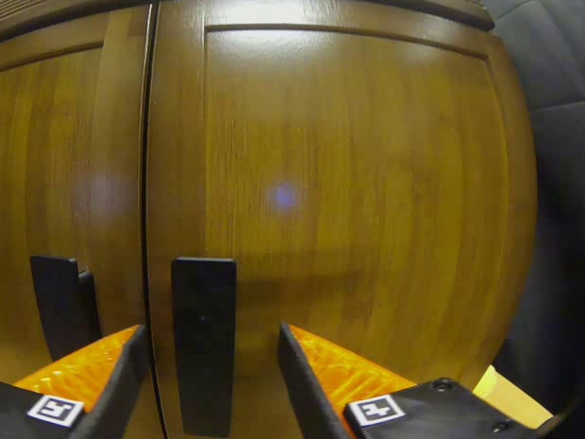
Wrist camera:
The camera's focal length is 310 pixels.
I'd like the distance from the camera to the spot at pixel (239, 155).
approx. 15.4 centimetres
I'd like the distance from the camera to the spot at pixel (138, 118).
approx. 14.3 centimetres
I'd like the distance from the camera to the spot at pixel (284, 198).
approx. 15.9 centimetres
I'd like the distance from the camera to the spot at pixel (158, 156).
approx. 14.8 centimetres
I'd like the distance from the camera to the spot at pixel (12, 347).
approx. 14.2 centimetres
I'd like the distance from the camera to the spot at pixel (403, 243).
approx. 17.1 centimetres
